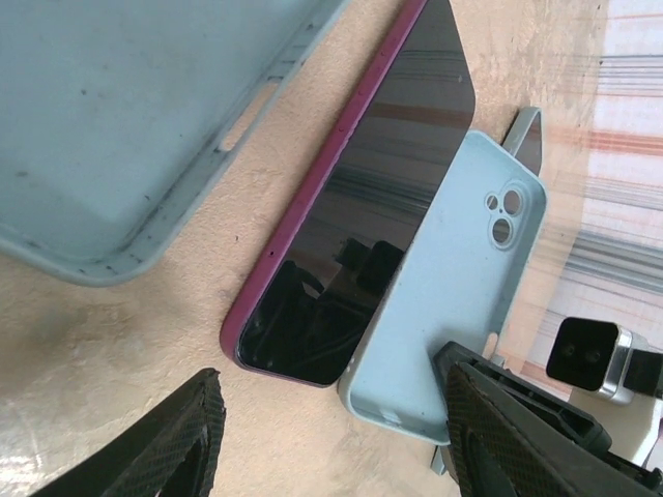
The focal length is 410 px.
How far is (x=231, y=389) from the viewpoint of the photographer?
132mm

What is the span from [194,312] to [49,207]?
0.047 m

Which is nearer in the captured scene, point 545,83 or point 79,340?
point 79,340

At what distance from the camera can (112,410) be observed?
10.0cm

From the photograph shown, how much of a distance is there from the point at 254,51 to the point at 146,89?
30mm

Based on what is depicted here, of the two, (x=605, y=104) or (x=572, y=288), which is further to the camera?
(x=572, y=288)

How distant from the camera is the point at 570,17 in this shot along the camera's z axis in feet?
1.004

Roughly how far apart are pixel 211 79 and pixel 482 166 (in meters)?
0.167

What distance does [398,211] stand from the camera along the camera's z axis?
0.167 metres

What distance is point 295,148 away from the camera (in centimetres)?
12.2

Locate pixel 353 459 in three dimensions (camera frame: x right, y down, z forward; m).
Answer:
(0.015, 0.121, 0.228)

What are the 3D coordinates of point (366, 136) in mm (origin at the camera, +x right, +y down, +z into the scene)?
(13, -37, 136)

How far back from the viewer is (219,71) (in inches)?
3.64

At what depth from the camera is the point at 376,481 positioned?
0.270m

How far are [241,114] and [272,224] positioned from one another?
3.5 cm

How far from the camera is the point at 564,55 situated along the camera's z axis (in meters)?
0.324

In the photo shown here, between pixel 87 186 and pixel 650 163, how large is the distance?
67.6 cm

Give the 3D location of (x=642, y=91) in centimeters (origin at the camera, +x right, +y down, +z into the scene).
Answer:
(36.3, -17.7, 45.9)

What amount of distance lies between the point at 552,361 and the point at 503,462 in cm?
21.6

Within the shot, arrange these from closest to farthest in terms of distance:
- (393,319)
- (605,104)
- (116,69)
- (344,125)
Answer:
1. (116,69)
2. (344,125)
3. (393,319)
4. (605,104)

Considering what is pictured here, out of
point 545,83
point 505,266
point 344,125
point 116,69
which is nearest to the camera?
point 116,69

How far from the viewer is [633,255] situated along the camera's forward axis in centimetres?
71.7

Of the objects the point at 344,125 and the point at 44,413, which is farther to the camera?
the point at 344,125
